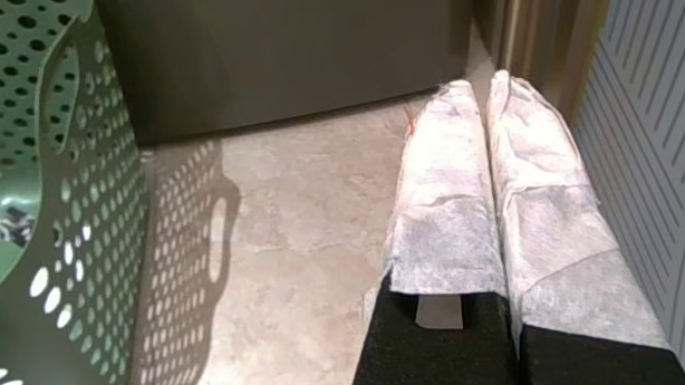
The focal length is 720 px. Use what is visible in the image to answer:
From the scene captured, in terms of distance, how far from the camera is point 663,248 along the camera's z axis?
14.54 inches

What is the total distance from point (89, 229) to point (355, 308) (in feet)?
0.954

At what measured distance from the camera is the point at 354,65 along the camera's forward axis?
0.862 meters

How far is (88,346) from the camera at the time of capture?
0.655 m

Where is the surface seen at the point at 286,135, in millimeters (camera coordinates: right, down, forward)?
(-71, -74, 931)

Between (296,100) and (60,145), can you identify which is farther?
(296,100)

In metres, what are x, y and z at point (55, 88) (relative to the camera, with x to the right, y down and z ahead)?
(-0.236, -0.087, 0.614)

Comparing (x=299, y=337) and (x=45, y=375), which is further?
(x=299, y=337)

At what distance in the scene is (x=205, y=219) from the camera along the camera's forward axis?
0.876m

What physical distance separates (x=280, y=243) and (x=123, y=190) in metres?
0.189

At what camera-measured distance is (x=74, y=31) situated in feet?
1.993

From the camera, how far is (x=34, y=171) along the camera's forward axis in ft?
2.933

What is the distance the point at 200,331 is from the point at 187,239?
0.118 m

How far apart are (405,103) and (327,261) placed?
24.5 centimetres

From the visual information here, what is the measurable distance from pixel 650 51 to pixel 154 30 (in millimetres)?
566

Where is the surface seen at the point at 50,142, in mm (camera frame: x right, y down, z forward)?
(-222, -40, 574)

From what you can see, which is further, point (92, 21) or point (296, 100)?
point (296, 100)

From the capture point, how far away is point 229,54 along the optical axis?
813 millimetres

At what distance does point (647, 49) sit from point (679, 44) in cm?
3.1

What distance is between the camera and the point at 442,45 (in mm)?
868

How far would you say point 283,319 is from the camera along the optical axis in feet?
2.605
